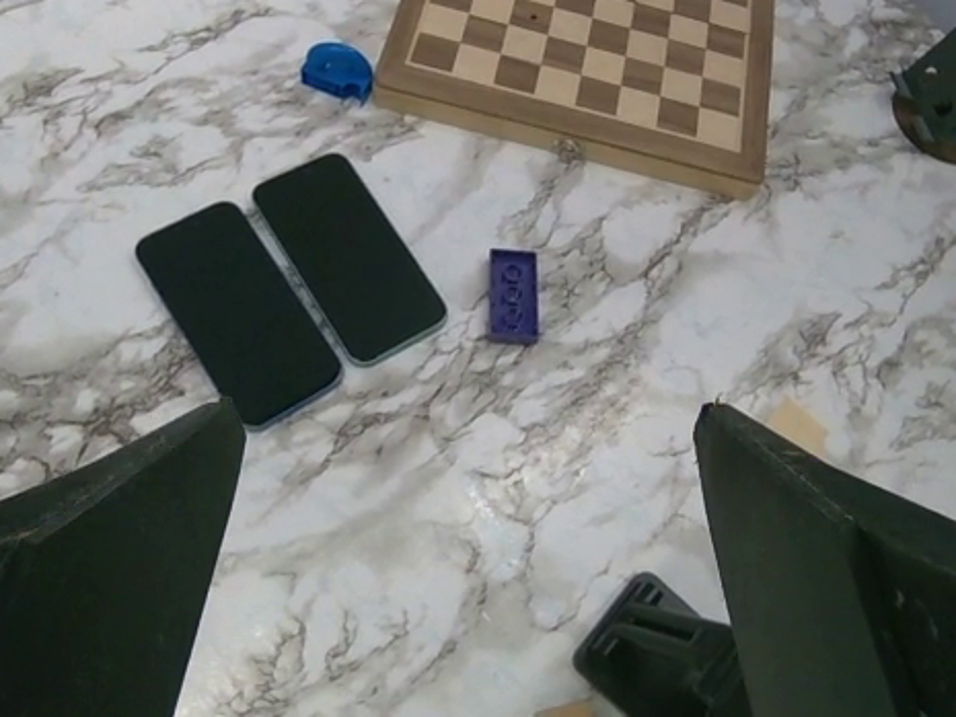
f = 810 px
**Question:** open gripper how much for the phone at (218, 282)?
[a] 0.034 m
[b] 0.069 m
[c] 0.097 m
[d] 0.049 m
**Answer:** b

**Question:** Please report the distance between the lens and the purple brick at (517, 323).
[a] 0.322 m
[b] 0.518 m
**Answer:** b

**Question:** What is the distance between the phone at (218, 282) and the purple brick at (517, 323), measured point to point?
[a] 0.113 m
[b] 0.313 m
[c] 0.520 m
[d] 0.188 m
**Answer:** d

